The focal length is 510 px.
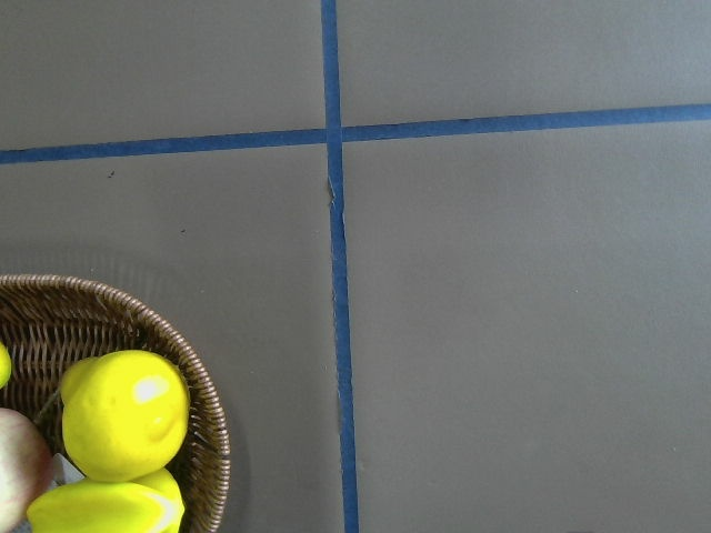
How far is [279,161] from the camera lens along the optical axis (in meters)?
0.353

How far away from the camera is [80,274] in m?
0.366

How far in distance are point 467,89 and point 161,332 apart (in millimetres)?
253

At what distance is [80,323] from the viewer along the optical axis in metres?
0.356

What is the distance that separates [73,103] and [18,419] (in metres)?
0.219

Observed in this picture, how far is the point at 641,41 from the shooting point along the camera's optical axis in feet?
1.090

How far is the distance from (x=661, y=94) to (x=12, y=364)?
0.478m

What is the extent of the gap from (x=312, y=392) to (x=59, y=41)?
0.305m

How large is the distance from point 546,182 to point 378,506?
25.1cm

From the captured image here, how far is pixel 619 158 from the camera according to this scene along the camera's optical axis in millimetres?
337

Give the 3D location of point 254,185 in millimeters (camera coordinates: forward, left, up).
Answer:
(355, 71, 55)

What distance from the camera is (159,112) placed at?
358mm

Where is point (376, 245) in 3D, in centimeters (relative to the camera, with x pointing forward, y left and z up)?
(35.1, -1.3, 1.3)

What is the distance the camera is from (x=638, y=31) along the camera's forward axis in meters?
0.332

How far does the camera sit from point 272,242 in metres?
0.356

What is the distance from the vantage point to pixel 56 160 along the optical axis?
0.365m

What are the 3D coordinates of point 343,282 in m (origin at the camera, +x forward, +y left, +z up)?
(0.355, 0.009, -0.012)

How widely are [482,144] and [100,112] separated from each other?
0.266 metres
